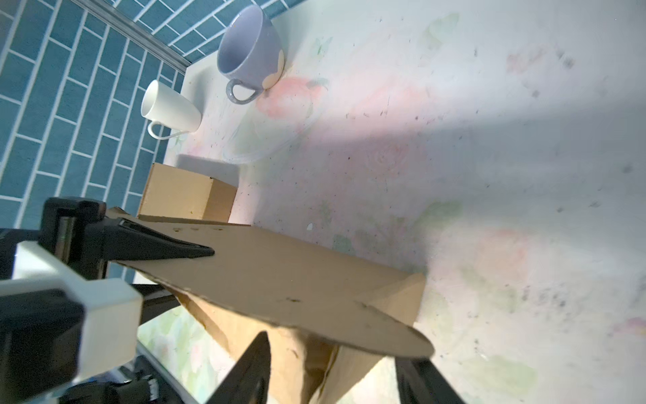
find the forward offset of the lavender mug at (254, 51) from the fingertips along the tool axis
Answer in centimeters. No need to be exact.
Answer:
about 37 centimeters
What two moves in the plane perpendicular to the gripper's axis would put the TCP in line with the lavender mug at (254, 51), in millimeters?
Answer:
left 113 millimeters; up 138 millimeters
